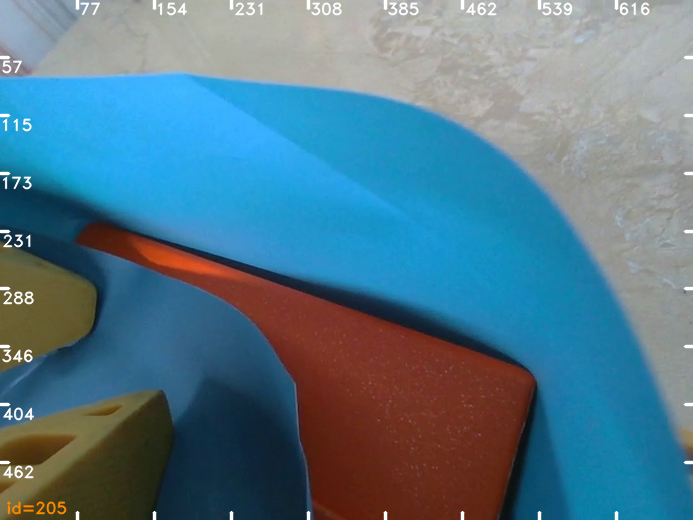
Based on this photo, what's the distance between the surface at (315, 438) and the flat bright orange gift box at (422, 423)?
23 millimeters.
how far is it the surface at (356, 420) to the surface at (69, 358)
81 millimeters.
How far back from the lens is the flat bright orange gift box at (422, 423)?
88 millimeters.
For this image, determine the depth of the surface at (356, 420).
91 millimeters.
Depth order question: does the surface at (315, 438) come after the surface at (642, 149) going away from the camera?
No.
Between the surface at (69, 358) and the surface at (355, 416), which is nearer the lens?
The surface at (355, 416).
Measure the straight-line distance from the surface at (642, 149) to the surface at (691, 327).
108 millimeters.
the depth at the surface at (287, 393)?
95 millimeters.
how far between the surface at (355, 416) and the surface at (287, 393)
16 millimeters.
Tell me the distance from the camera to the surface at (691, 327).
204 millimeters.
